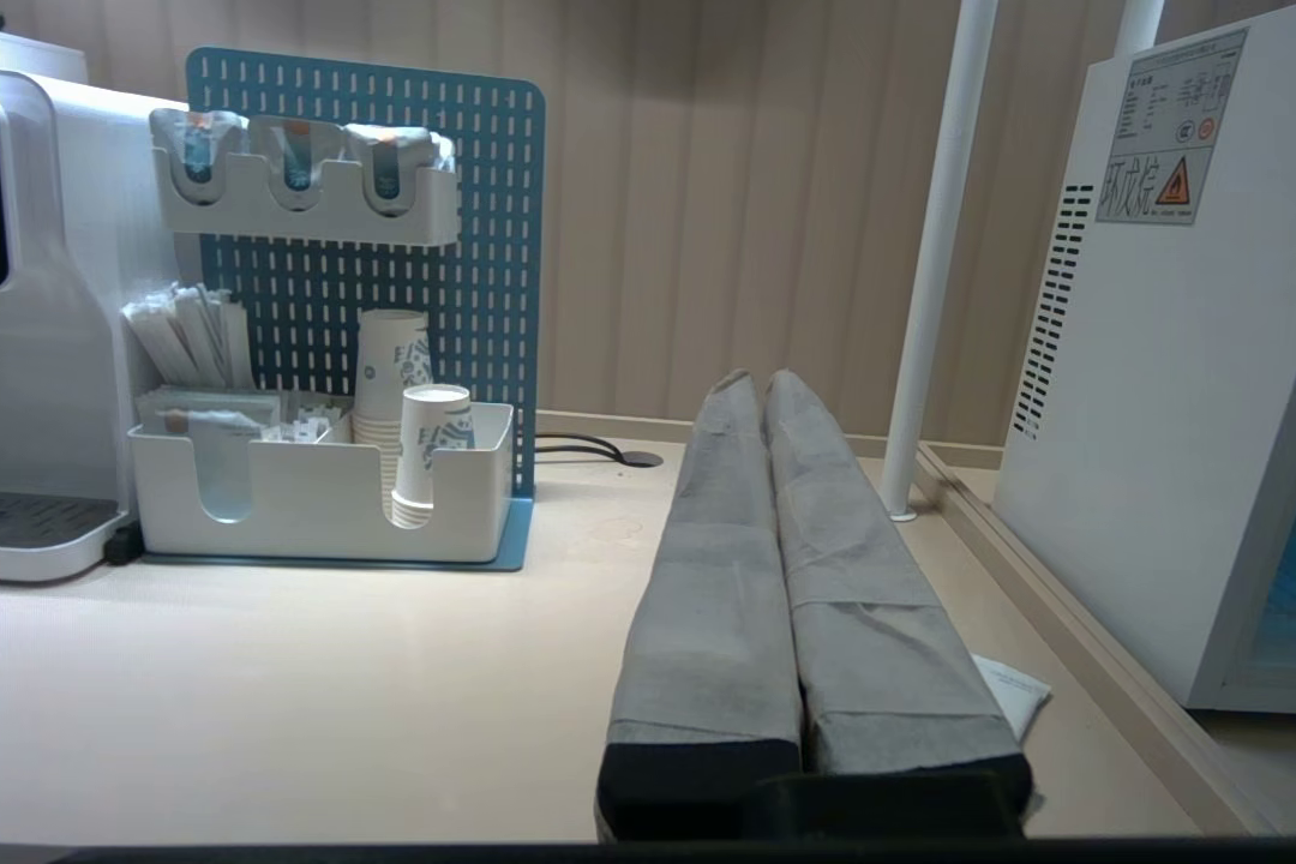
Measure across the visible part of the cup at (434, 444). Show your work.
True span: about 5.4 cm
Opposite edges: (401, 441), (472, 448)
Apparent span = sqrt((472 - 401)^2 + (448 - 441)^2) = 71 px
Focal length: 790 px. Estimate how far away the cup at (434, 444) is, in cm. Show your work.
Depth = focal length * true span / apparent span = 790 * 5.4 / 71 = 60.1 cm
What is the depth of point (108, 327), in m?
0.590
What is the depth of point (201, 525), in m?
0.612
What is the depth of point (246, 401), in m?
0.615
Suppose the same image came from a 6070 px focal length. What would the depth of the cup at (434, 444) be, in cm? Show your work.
Depth = focal length * true span / apparent span = 6070 * 5.4 / 71 = 461.7 cm
